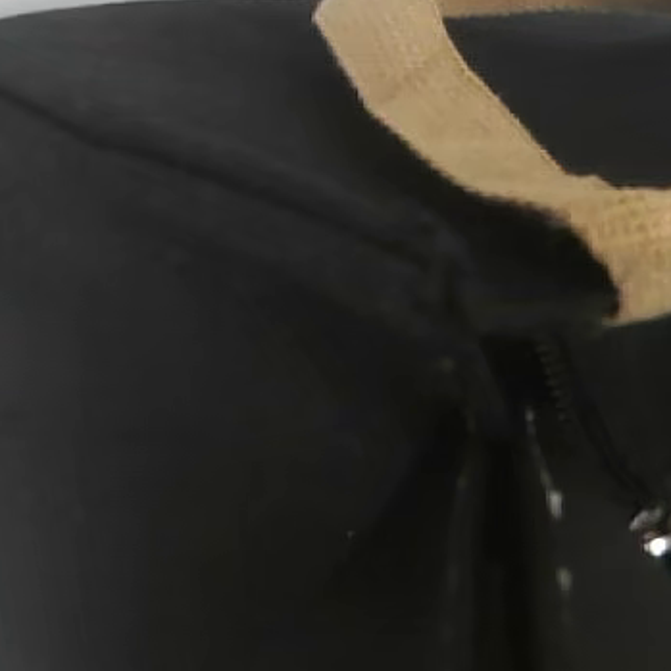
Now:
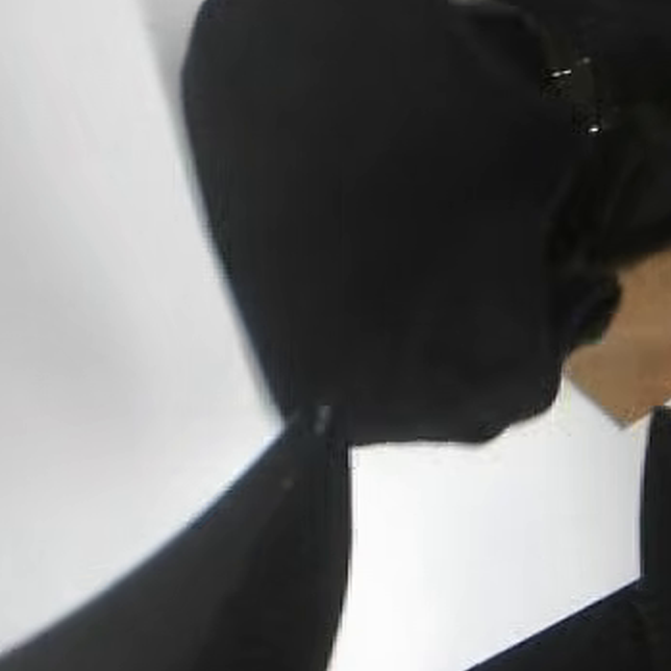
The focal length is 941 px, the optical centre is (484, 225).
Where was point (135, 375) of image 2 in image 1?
out of view
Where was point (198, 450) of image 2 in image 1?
out of view
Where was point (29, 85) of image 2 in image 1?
out of view
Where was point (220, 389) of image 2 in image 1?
out of view
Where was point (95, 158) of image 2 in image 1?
out of view
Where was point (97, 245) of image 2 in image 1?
out of view
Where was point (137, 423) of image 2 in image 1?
out of view
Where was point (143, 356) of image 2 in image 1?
out of view
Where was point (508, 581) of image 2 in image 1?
out of view
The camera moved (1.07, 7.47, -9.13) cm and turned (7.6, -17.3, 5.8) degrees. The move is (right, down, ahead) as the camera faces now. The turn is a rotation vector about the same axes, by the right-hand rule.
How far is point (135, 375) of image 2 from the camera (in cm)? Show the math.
Match in image 1: out of view, so can't triangulate
Estimated depth: about 35.0 cm
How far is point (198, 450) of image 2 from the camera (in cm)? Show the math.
Match in image 1: out of view, so can't triangulate
Estimated depth: about 35.2 cm
